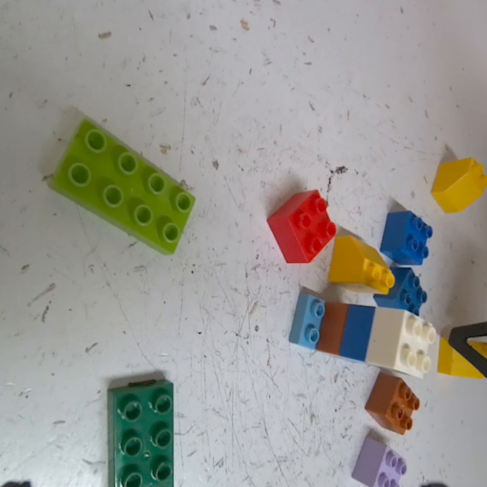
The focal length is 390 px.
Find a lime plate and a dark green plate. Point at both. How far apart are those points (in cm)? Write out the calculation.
Lime plate: at (123, 191), depth ~ 18.1 cm
Dark green plate: at (141, 454), depth ~ 19.2 cm
Difference in the image plane ~ 11.7 cm
Depth difference = 19.2 - 18.1 = 1.1 cm
Straight-line distance = sqrt(difference in the image plane**2 + depth difference**2) = sqrt(11.7**2 + 1.1**2) = 11.8 cm
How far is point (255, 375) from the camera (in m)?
0.24
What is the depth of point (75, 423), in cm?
18.3
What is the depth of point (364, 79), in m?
0.30
